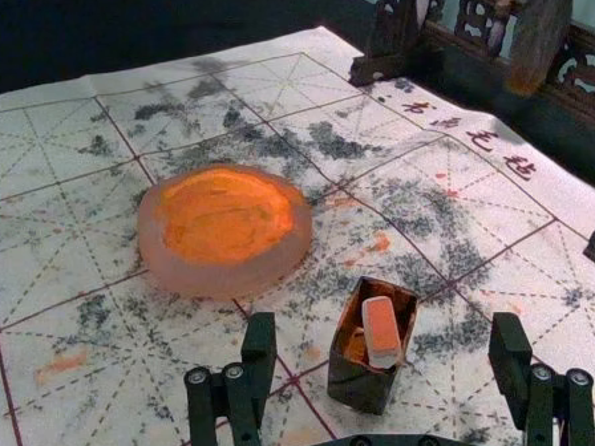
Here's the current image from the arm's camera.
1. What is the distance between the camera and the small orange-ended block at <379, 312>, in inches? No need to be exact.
Estimated at 7in.
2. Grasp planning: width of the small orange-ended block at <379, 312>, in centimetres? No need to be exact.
The small orange-ended block at <379, 312>: about 1cm.
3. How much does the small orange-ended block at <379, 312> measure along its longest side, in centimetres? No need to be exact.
That's around 3cm.
